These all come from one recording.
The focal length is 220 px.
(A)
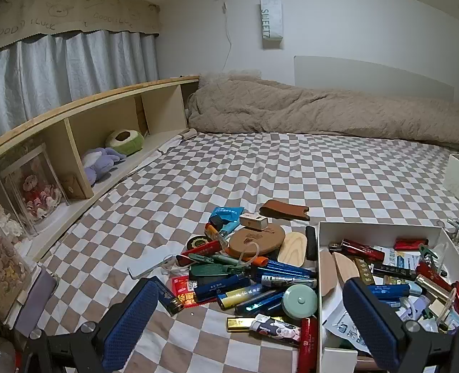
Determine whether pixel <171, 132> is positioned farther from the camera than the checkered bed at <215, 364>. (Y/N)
Y
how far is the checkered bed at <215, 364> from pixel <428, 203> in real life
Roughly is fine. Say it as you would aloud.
six hundred twenty millimetres
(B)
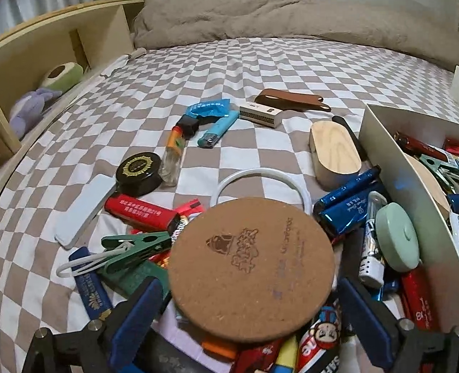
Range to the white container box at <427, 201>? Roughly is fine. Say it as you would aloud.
one hundred seven millimetres
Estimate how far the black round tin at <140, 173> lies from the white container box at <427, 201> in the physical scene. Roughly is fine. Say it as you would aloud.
two hundred thirty-five millimetres
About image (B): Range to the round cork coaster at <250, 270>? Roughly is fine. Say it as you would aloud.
one hundred five millimetres
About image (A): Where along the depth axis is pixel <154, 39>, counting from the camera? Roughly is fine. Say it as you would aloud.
one thousand two hundred fifteen millimetres
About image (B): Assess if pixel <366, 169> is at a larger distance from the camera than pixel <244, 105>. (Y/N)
N
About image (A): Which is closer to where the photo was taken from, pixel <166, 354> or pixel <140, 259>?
pixel <166, 354>
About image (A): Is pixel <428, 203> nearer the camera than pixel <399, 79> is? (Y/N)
Y
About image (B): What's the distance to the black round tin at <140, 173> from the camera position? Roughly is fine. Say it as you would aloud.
one hundred ninety-three millimetres
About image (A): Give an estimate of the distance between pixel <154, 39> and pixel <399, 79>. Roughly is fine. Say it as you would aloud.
one thousand five hundred eighty-seven millimetres
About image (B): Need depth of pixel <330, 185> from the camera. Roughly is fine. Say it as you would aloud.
one hundred eighty-three millimetres
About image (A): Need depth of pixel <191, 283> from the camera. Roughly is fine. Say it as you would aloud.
three hundred fourteen millimetres
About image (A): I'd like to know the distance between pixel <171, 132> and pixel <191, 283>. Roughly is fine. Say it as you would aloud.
nine hundred twenty-one millimetres
